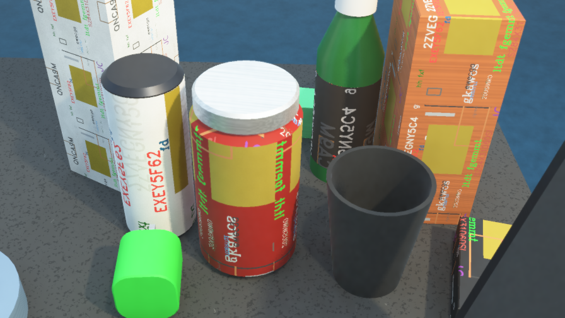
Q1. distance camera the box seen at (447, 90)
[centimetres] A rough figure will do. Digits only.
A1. 41

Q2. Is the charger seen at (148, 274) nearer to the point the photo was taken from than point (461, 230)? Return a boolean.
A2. True

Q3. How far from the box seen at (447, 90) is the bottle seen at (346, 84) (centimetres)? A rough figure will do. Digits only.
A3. 8

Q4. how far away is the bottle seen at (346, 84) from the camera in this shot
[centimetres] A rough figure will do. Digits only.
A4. 46

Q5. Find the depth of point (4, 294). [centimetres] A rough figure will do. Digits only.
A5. 39

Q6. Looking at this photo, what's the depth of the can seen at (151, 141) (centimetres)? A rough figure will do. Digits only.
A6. 40

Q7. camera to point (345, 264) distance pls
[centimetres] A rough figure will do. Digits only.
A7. 41

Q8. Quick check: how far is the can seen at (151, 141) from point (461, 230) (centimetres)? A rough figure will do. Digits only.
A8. 23

